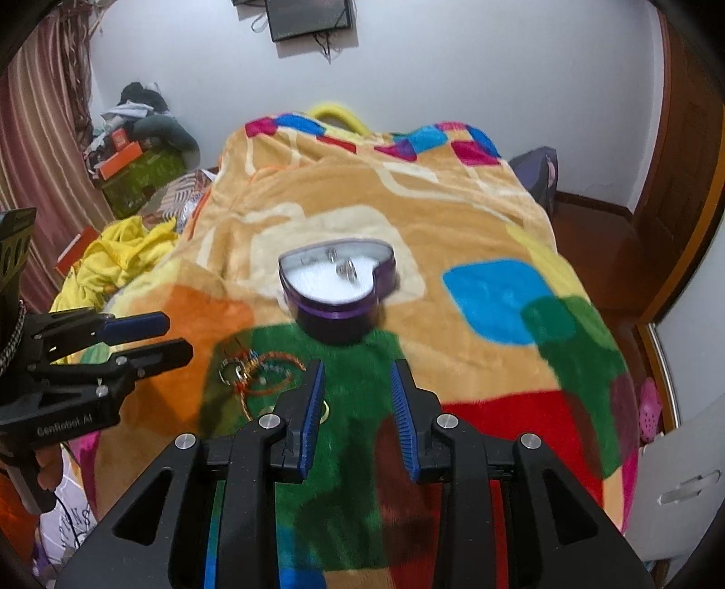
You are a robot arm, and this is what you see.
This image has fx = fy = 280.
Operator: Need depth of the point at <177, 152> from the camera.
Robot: 1.361 metres
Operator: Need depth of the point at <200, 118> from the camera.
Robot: 1.242 metres
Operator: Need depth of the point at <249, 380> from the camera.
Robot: 0.187 metres
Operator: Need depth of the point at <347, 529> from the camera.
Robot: 0.113 metres
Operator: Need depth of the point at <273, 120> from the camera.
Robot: 0.610 metres
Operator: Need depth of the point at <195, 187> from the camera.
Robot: 0.899 metres
